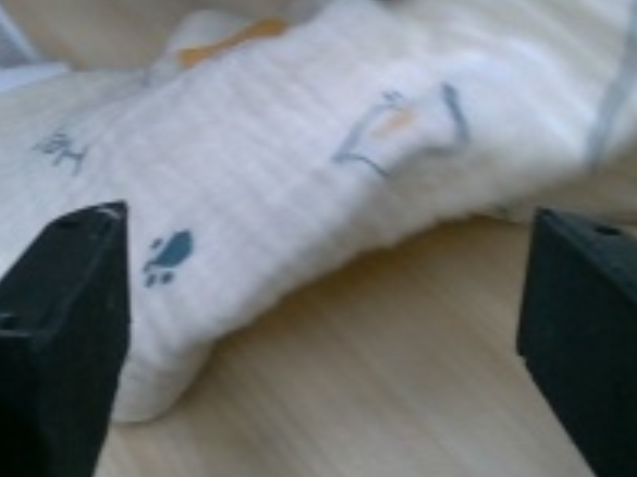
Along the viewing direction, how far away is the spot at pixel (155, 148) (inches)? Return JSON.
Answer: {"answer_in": 7}
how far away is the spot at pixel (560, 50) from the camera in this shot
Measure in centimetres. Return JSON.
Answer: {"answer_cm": 16}
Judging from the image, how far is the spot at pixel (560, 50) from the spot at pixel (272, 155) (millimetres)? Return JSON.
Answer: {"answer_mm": 66}
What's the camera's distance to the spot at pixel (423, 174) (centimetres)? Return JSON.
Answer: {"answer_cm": 15}
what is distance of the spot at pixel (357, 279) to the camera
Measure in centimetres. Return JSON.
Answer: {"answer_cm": 19}
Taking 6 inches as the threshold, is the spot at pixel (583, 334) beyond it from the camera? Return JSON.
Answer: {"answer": false}
